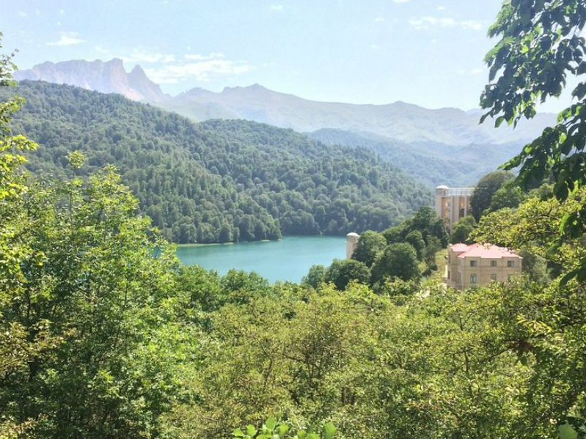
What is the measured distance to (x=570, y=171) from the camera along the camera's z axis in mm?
2928

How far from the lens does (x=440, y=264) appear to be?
45411 mm

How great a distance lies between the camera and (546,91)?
3.51m

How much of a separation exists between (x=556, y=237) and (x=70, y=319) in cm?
884

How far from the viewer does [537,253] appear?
5.87 m

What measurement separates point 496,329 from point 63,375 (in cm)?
753

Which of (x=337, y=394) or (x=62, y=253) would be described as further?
(x=62, y=253)

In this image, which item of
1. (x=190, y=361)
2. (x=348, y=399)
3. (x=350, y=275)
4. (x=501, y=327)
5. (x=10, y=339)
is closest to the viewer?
(x=501, y=327)

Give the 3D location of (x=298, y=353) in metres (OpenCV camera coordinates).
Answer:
(0.09, 2.87, 9.97)

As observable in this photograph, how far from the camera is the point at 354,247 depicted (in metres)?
61.1

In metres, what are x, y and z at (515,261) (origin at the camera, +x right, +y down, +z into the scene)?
(14.88, 2.84, 32.78)

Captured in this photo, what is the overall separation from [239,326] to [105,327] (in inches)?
144

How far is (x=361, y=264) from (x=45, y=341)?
40446 mm

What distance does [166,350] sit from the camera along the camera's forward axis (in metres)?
10.2

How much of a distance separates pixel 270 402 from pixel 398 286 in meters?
10.8

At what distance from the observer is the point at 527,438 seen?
3771 millimetres

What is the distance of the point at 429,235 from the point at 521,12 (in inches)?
2000

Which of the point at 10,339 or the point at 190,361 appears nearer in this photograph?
the point at 10,339

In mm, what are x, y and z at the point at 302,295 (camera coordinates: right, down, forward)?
(482, 4328, 26487)

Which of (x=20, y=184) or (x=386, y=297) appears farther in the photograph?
(x=386, y=297)

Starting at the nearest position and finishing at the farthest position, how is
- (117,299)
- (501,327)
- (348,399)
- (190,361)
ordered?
(501,327) → (348,399) → (117,299) → (190,361)

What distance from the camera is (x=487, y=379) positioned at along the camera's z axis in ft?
18.5

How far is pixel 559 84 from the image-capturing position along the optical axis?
3444 millimetres
